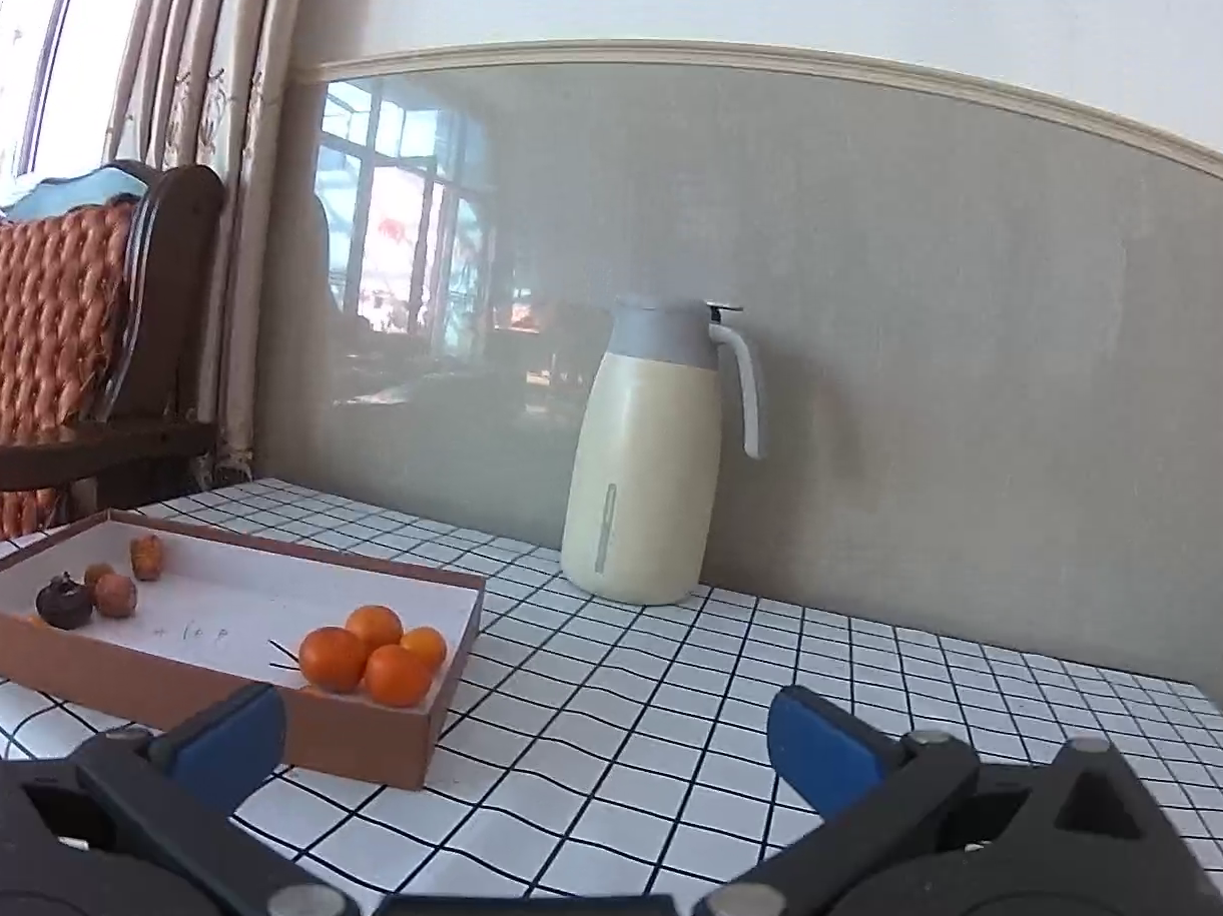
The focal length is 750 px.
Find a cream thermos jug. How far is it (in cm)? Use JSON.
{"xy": [644, 483], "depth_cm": 63.4}
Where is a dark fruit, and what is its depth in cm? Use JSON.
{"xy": [65, 605], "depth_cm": 43.6}
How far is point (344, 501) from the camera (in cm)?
87.6
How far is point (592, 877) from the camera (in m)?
0.308
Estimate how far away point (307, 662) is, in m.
0.429
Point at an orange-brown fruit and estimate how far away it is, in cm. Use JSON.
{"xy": [333, 655], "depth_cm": 42.8}
